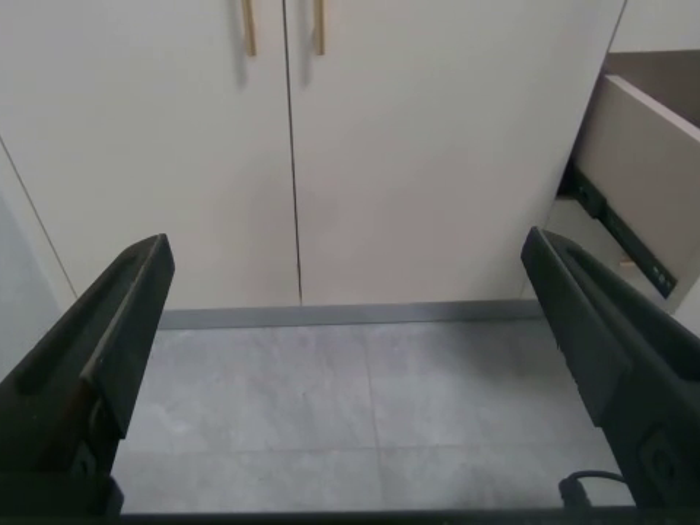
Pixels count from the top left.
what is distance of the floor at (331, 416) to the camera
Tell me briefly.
About 851 mm.

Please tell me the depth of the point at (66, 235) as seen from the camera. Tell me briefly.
Estimated at 733 mm.

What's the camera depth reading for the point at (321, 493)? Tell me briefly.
Depth: 746 mm.

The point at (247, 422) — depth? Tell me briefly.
831 mm, roughly.

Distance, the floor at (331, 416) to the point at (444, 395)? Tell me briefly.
Close to 212 mm.

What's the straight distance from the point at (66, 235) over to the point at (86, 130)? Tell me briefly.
Close to 197 mm.

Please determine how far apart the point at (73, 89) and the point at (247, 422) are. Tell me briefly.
Around 589 mm.

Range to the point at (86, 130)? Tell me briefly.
Maybe 631 mm.

